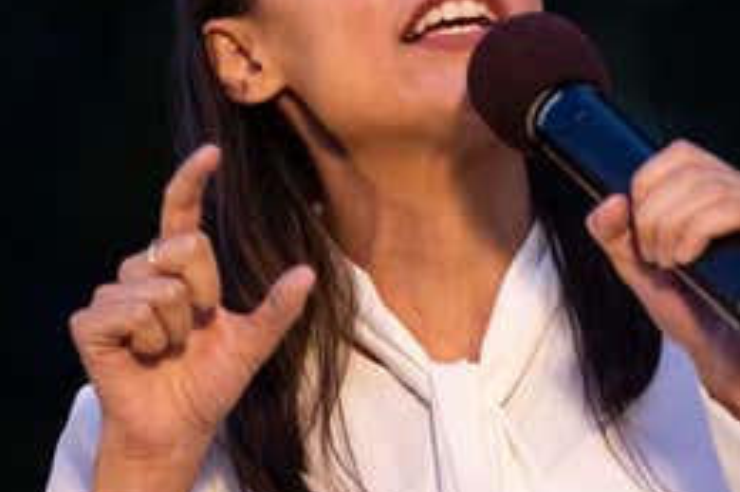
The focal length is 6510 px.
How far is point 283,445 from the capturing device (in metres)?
7.76

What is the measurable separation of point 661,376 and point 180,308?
97cm

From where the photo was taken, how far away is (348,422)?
7901 mm

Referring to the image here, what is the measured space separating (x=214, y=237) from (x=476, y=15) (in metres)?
0.81

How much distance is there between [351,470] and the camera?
774 centimetres

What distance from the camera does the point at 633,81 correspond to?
21004mm

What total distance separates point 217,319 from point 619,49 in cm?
1431

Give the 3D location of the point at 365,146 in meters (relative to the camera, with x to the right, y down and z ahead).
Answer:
(-0.01, -0.12, 8.13)

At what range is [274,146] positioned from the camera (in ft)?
28.3

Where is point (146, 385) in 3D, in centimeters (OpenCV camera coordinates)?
(-25, 15, 717)

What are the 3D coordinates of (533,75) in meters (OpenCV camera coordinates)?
(0.18, -0.18, 7.01)

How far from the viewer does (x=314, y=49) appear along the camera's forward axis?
8.07m

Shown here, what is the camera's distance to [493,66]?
7.17 metres

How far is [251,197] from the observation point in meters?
8.48

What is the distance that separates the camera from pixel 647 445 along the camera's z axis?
7666 mm

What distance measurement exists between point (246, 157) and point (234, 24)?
0.18m
